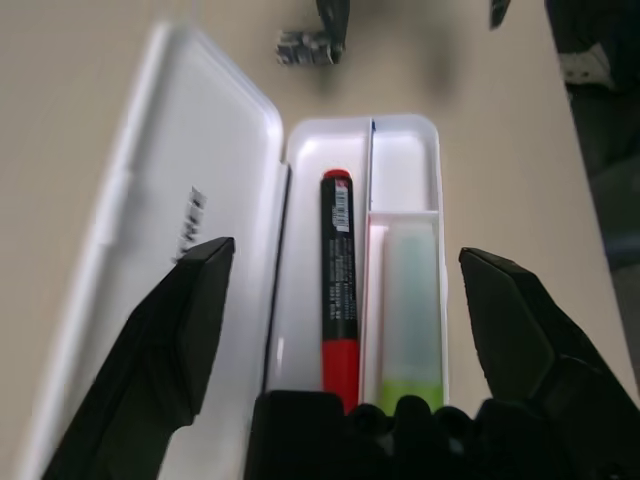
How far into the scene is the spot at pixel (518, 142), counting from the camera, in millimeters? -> I'd estimate 220 millimeters.
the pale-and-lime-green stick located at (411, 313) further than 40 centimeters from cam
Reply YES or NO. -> NO
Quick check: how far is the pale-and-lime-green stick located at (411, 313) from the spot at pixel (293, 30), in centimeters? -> Around 22.4 centimeters, point to point.
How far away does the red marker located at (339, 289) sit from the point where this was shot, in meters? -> 0.193 meters from the camera.
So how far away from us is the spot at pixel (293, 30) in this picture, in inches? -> 11.4 inches, roughly.
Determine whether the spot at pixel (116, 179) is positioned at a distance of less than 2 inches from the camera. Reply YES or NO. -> NO
